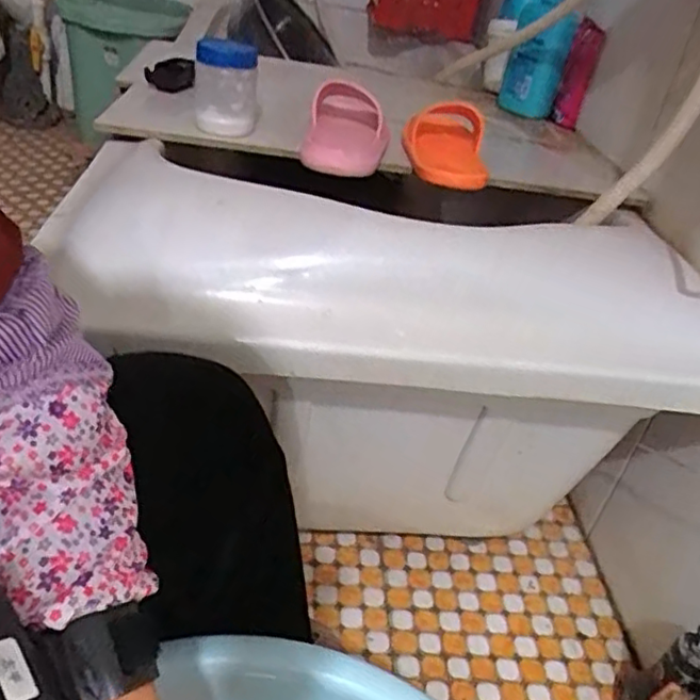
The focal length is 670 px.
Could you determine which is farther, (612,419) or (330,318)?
(612,419)

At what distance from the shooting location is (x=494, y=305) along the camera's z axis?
55.3 cm

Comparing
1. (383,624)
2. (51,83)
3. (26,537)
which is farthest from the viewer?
(51,83)

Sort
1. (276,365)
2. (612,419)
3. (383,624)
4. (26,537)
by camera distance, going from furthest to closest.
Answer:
(383,624) → (612,419) → (276,365) → (26,537)

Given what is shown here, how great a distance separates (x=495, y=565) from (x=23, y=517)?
0.76 metres

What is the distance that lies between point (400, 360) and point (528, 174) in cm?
68.9

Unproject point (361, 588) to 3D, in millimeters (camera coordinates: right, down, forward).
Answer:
(15, 306, 865)

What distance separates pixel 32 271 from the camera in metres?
0.30

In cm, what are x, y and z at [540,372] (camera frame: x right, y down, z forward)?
(15.5, 1.8, 54.8)

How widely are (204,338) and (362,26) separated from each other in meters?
1.42

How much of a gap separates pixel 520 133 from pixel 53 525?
94.4 cm

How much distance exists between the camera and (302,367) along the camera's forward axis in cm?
54.0

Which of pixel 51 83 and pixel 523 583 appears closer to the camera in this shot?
pixel 523 583

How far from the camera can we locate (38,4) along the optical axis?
164.3 cm

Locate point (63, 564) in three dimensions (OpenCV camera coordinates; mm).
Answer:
(-119, 89, 280)

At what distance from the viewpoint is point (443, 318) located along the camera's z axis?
0.55 metres

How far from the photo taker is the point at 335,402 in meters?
0.66

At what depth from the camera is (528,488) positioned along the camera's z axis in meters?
0.76

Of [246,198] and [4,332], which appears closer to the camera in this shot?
[4,332]

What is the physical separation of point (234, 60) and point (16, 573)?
654 millimetres

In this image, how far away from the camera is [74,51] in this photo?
1652mm

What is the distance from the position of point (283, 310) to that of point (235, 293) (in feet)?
0.13

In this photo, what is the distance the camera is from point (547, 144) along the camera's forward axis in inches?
39.84
